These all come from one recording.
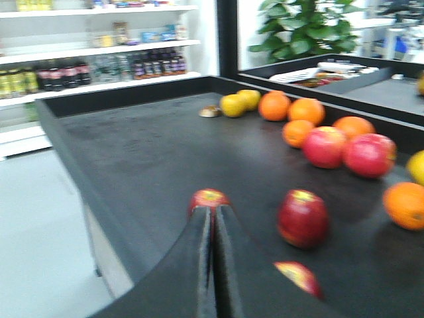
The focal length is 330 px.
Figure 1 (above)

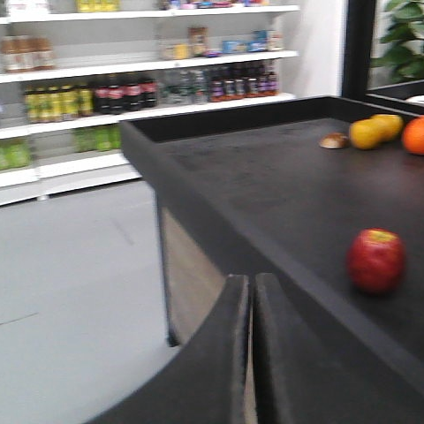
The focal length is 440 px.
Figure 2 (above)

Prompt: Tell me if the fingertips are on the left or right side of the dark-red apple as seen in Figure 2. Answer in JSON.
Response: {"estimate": "left"}

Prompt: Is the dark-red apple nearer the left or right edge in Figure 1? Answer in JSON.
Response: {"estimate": "right"}

